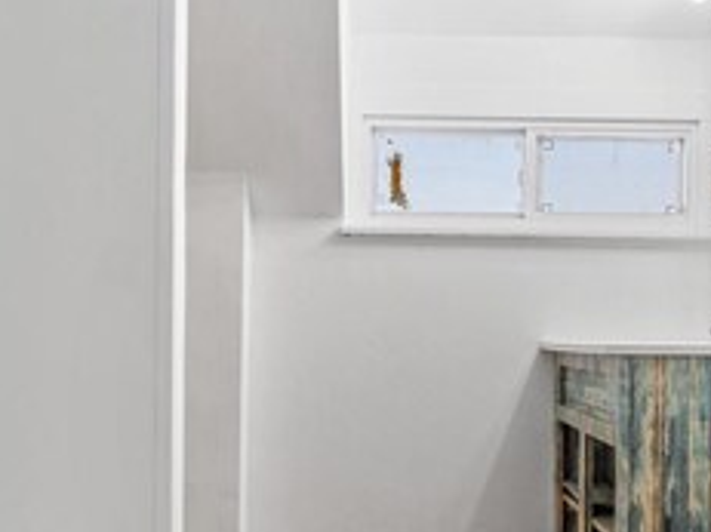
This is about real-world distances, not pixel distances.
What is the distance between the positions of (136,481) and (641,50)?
204 centimetres

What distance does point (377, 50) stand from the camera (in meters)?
3.04

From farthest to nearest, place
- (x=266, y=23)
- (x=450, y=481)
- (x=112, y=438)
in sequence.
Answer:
(x=450, y=481) > (x=266, y=23) > (x=112, y=438)

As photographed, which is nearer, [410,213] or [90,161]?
[90,161]

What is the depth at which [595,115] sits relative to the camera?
3031 millimetres

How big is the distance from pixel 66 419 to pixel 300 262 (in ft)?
3.86

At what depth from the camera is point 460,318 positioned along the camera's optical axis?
2.86m

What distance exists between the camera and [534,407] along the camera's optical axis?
2.84 metres

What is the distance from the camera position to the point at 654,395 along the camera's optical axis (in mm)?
2018

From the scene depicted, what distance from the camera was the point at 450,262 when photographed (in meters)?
2.87

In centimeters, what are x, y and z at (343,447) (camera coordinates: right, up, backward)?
(-3, -53, -286)

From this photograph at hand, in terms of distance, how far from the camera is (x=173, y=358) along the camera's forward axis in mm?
1821

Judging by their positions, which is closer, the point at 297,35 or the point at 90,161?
the point at 90,161

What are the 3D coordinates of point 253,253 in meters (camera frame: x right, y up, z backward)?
(-0.29, 0.03, -2.89)

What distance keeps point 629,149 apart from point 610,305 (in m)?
0.53

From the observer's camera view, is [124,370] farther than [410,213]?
No

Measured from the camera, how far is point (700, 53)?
300 centimetres

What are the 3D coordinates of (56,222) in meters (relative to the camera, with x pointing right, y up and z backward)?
(-0.54, 0.07, -1.82)

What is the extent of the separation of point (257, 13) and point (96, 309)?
35.1 inches

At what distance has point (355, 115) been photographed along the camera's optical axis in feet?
10.0

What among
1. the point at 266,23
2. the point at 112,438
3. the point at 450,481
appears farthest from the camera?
the point at 450,481

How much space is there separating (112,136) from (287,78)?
2.40ft

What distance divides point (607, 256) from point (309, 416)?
0.99m
